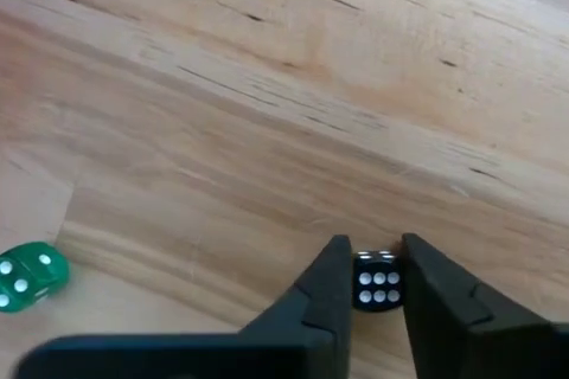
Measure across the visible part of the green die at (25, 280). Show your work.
True span: about 1.5 cm
Edges: (9, 250), (36, 300)
Span in the image = sqrt((36 - 9)^2 + (300 - 250)^2) = 57 px
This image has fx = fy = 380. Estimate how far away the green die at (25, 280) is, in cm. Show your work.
Depth = focal length * true span / span in the image = 380 * 1.5 / 57 = 10.0 cm
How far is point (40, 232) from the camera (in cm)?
10.5
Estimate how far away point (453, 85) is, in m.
0.108
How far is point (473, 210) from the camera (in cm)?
11.0
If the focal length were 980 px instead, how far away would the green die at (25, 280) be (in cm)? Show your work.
Depth = focal length * true span / span in the image = 980 * 1.5 / 57 = 25.8 cm
